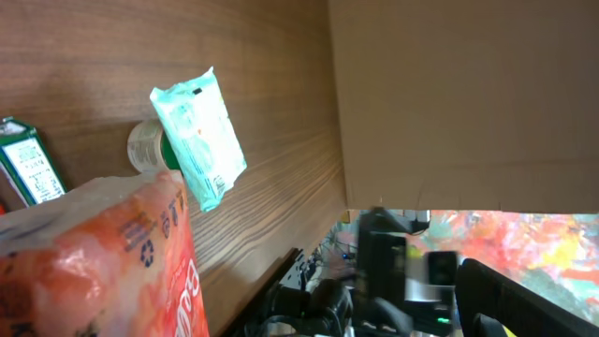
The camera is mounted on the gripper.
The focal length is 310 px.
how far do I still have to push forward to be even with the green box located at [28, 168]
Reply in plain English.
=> 5 inches or so.
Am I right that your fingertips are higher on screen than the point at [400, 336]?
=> Yes.
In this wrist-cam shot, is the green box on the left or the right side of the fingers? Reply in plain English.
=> Pretty sure it's left.
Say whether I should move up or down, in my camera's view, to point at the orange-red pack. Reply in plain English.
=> Go up to aim at the orange-red pack.
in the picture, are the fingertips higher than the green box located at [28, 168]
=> No.
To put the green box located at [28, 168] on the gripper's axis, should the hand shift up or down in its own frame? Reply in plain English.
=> Shift down.
